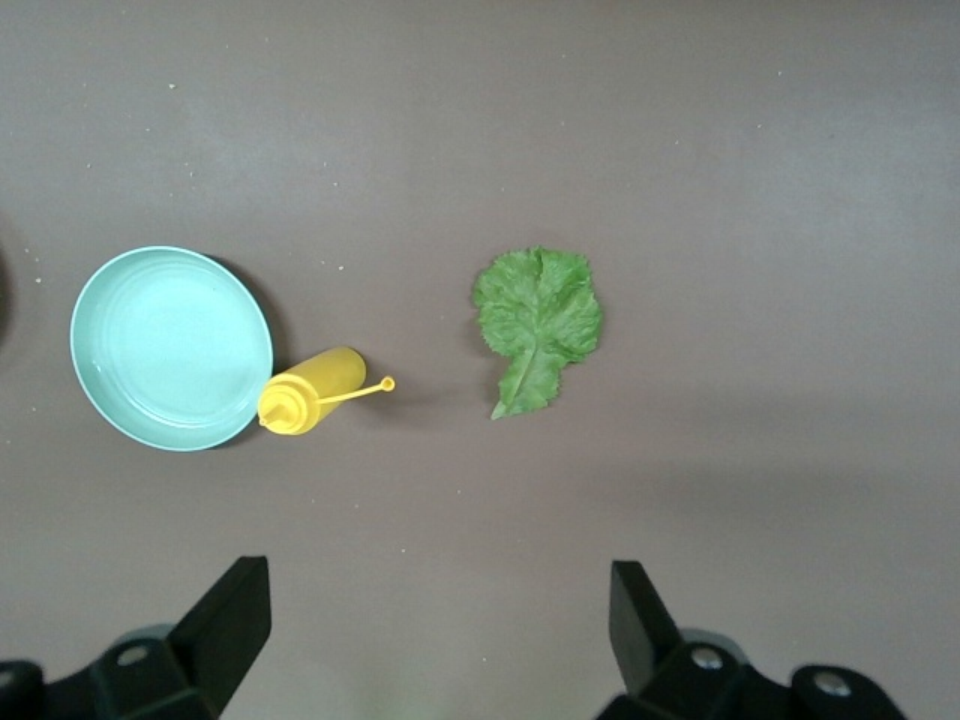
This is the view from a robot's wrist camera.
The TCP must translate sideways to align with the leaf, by 2.7 in to the right.
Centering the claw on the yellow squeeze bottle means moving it 4.7 in to the left and 0.2 in up.
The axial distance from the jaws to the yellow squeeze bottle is 10.6 in.
